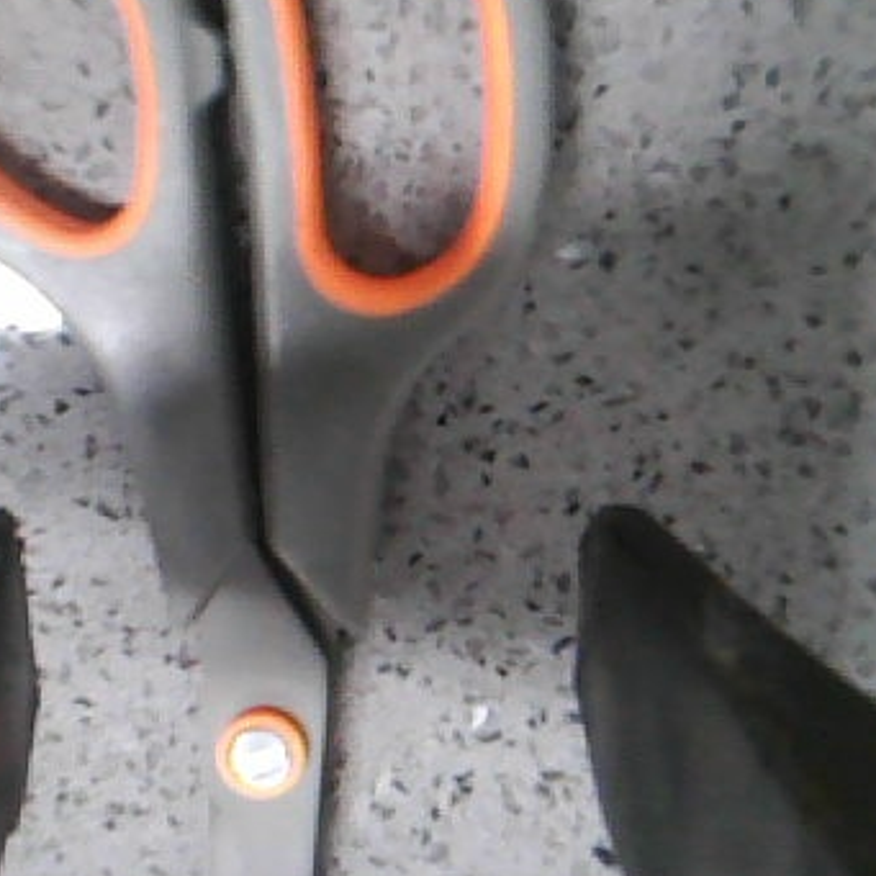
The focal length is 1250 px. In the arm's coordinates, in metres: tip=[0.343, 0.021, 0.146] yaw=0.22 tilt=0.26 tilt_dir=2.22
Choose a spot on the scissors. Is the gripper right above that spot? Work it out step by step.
Scissors: at (255, 450)
Going straight down, the gripper lands at: (333, 512)
Offset right in the picture ≈ -0.009 m
Offset up in the picture ≈ 0.006 m
Picture right, in the arm's axes = (cos(yaw), sin(yaw)) = (cos(0.22), sin(0.22)) = (0.976, 0.218)
Picture up, in the arm's axes = (-sin(yaw), cos(yaw)) = (-0.218, 0.976)
Move = offset right · picture right + offset up · picture up = -0.009 · (0.976, 0.218) + 0.006 · (-0.218, 0.976) = (-0.010, 0.004) m
Goal = tip + move = (0.343, 0.021) + (-0.010, 0.004) = (0.333, 0.025) m
Distance to move = √((-0.010)² + 0.004²) = 0.011 m
Lined up (within 0.02 m)? 0.011 < 0.02, so yes
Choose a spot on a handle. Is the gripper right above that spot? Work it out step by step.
Handle: at (348, 335)
Going straight down, the gripper lands at: (333, 512)
Offset right in the picture ≈ 0.003 m
Offset up in the picture ≈ 0.021 m
Picture right, in the arm's axes = (cos(yaw), sin(yaw)) = (cos(0.22), sin(0.22)) = (0.976, 0.218)
Picture up, in the arm's axes = (-sin(yaw), cos(yaw)) = (-0.218, 0.976)
Move = offset right · picture right + offset up · picture up = 0.003 · (0.976, 0.218) + 0.021 · (-0.218, 0.976) = (-0.002, 0.021) m
Goal = tip + move = (0.343, 0.021) + (-0.002, 0.021) = (0.341, 0.042) m
Distance to move = √((-0.002)² + 0.021²) = 0.021 m
Lined up (within 0.02 m)? 0.021 ≥ 0.02, so no
